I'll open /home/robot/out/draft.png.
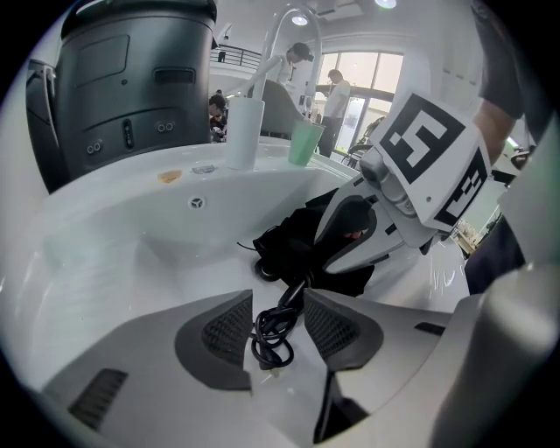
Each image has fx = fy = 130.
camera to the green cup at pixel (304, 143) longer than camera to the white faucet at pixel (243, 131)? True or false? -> True.
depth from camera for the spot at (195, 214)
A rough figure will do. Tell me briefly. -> Maybe 0.18 metres.
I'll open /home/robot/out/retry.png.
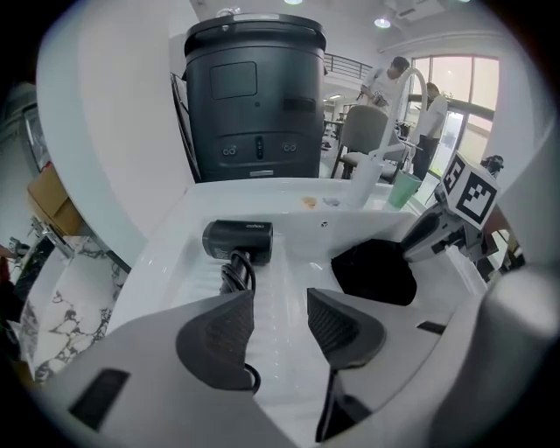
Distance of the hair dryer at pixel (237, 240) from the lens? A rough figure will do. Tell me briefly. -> I'd say 0.20 metres.
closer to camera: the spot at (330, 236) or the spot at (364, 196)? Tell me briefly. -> the spot at (364, 196)
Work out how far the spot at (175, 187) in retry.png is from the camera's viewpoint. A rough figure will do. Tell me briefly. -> Approximately 0.26 metres.
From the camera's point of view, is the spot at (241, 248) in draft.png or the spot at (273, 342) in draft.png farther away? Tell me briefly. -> That's the spot at (241, 248) in draft.png.
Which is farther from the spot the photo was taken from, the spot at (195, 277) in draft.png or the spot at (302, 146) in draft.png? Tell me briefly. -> I think the spot at (302, 146) in draft.png.
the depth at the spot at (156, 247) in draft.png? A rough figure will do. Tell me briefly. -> 0.15 metres, roughly.
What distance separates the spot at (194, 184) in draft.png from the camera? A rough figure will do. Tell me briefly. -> Close to 0.16 metres.
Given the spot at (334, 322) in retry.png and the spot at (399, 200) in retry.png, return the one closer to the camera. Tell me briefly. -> The spot at (334, 322) in retry.png, it seems.
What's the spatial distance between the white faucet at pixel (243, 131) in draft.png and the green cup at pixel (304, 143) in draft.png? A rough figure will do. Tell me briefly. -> Straight line: 0.14 metres.
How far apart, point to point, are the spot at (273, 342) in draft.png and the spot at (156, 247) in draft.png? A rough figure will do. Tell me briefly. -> Best guess: 0.22 metres.
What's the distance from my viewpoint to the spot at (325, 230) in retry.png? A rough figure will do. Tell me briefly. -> The spot at (325, 230) in retry.png sits about 0.31 metres away.
